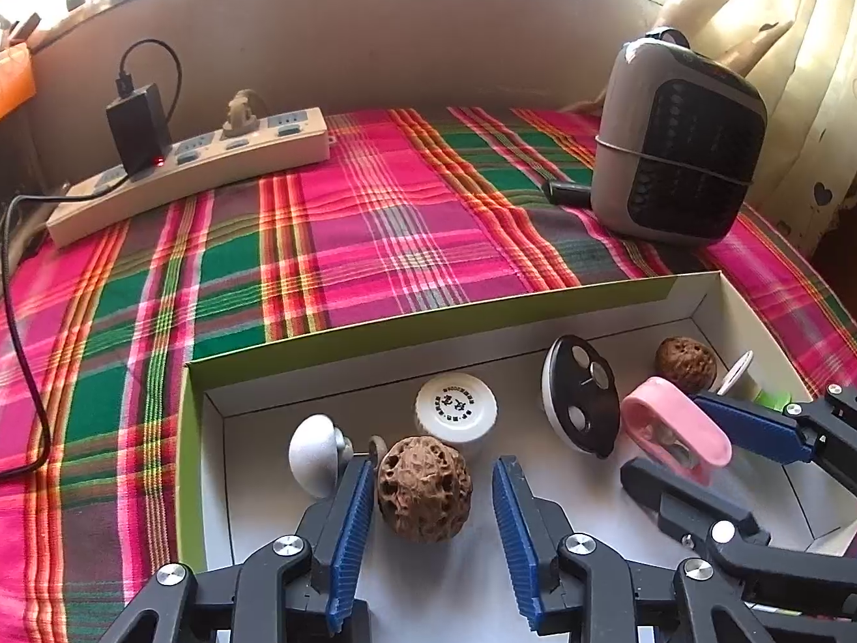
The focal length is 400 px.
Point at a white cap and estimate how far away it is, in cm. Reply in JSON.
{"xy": [456, 407], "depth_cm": 13.0}
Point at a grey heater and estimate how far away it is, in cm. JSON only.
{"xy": [680, 145], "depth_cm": 17.1}
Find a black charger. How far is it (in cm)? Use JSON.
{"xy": [137, 127], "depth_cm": 20.3}
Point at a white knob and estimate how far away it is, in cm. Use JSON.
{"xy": [315, 454], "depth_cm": 11.3}
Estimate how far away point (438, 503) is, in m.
0.106
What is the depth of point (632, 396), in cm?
13.9
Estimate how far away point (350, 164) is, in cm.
27.3
